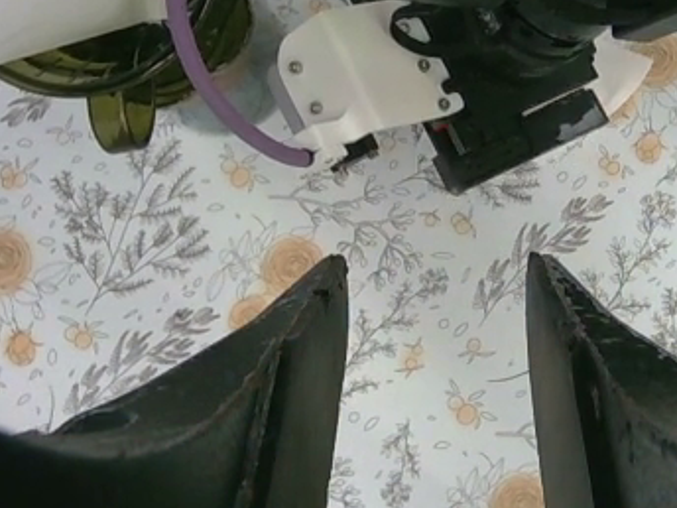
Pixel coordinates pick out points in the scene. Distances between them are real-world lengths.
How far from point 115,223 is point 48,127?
0.074 meters

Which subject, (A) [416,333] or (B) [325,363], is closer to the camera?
(B) [325,363]

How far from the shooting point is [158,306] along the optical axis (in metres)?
0.499

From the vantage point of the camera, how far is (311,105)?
0.329 m

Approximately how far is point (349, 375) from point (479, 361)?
0.080 metres

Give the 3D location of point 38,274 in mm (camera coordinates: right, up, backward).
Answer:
(-183, -11, -507)

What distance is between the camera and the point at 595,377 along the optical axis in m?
0.086

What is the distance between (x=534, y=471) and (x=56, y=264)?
321 millimetres

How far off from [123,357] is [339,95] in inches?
10.21

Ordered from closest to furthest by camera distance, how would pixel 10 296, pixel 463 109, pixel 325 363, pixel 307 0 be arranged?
pixel 325 363 → pixel 463 109 → pixel 307 0 → pixel 10 296

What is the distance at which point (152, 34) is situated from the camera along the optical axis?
1.058ft

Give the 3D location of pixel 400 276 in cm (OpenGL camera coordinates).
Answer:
(3.9, -1.3, -48.1)

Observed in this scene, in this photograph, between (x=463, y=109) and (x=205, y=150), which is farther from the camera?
(x=205, y=150)

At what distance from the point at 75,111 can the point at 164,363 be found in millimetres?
166

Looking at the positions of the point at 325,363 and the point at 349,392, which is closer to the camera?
the point at 325,363

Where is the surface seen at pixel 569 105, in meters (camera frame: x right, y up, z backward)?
(0.116, 0.074, -0.371)

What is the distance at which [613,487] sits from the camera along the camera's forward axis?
0.233 ft

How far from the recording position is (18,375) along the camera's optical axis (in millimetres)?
512

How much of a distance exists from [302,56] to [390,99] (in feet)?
0.137

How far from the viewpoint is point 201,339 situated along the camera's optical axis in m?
0.497

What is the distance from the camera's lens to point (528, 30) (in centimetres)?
28.7

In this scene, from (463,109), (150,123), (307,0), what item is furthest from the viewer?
(307,0)

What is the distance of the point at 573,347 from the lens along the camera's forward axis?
0.095 metres
